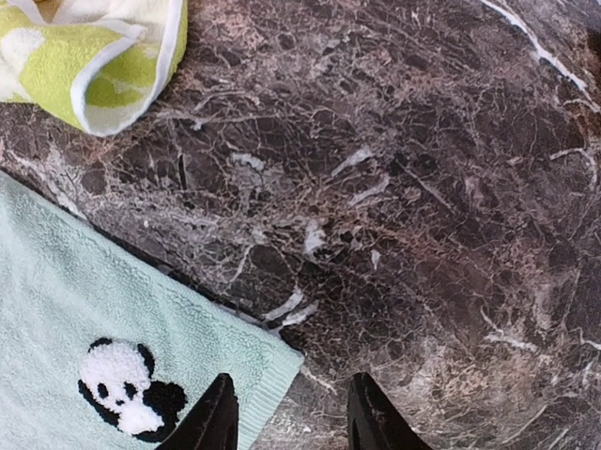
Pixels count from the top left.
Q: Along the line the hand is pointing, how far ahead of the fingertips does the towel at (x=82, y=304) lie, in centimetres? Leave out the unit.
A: 4.6
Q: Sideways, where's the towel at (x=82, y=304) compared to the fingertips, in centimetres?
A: 10.9 left
